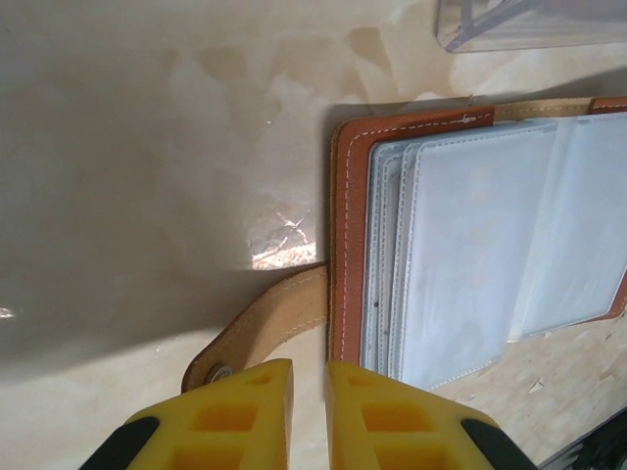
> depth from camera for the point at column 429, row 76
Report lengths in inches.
Roughly 4.2 inches.
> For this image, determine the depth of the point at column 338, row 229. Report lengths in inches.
4.2 inches, roughly.
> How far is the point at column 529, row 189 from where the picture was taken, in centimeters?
I'd say 12.8 centimeters.
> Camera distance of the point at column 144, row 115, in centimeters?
Around 7.8 centimeters.
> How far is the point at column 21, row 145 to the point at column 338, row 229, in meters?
That's roughly 0.073 meters.
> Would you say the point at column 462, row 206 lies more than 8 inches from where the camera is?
nope
